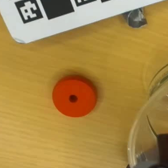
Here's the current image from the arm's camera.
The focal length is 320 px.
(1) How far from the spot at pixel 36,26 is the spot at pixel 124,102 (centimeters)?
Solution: 9.6 cm
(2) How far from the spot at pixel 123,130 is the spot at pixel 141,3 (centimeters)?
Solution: 12.0 cm
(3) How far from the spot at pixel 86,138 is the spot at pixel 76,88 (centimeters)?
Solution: 5.6 cm
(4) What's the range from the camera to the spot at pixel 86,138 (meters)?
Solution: 0.301 m
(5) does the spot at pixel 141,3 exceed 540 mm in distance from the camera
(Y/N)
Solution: N
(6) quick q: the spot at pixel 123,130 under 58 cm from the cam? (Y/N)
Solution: Y
